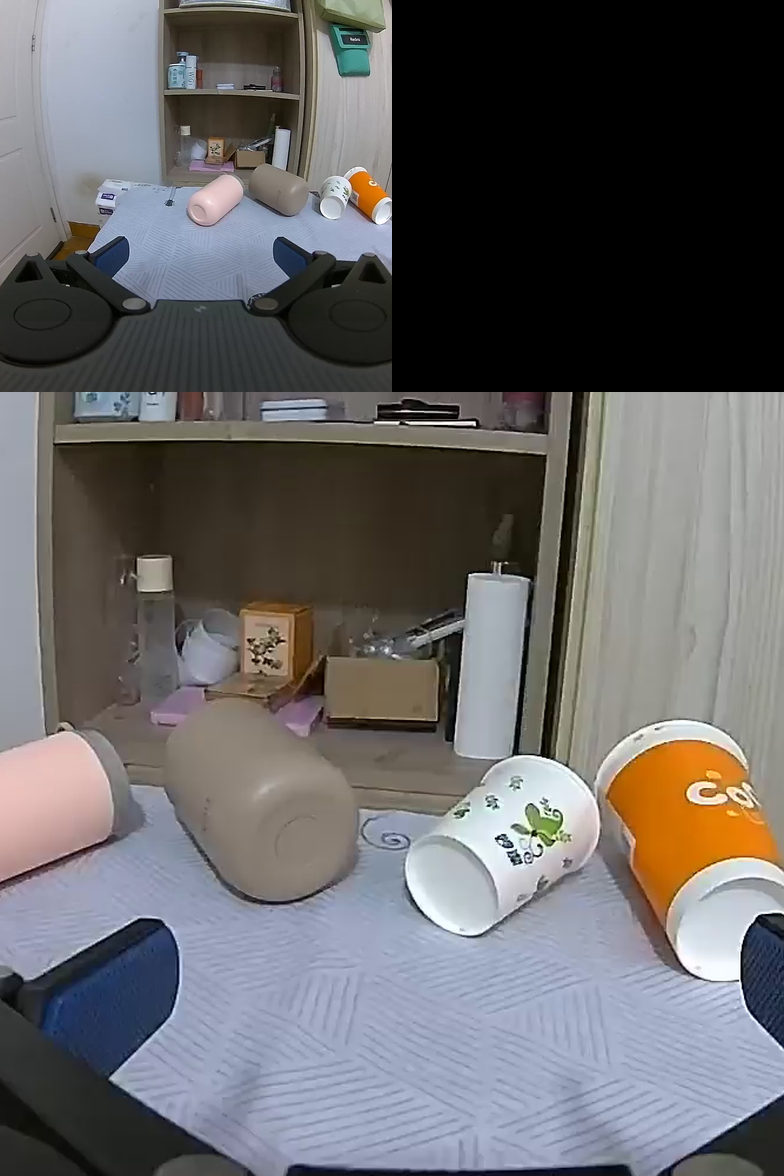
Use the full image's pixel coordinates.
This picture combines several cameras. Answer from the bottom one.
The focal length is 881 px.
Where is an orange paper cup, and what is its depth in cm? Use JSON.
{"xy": [697, 840], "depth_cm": 38.3}
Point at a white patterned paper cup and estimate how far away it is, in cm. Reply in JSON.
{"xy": [502, 844], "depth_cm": 38.6}
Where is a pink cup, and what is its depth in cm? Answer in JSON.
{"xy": [13, 810], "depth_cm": 37.9}
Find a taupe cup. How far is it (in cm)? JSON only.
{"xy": [264, 798], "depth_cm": 38.4}
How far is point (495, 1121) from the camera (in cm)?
28.0
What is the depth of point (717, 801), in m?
0.402
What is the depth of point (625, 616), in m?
0.679
